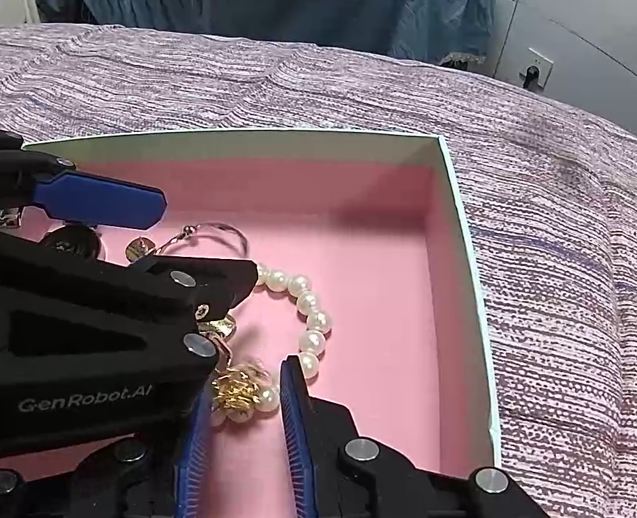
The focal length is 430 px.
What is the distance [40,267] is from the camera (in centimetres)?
6.8

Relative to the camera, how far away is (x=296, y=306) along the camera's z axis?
0.170m

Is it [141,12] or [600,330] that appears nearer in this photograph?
[600,330]

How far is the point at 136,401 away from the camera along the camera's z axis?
64 mm

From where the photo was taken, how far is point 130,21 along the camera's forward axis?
101.8 centimetres

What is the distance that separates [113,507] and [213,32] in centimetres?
85.6

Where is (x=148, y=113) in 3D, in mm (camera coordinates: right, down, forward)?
(-110, -98, 258)

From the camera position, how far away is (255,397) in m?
0.140

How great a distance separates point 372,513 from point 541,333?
5.00 inches

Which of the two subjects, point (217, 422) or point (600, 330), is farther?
point (600, 330)

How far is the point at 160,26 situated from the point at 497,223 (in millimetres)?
1066

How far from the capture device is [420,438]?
135 mm

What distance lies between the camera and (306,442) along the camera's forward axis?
0.083 m

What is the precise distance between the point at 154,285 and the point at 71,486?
0.151 feet

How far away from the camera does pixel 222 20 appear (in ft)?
2.343

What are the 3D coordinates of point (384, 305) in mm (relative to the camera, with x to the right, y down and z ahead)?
(26, 18, 170)

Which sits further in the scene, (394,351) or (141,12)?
(141,12)
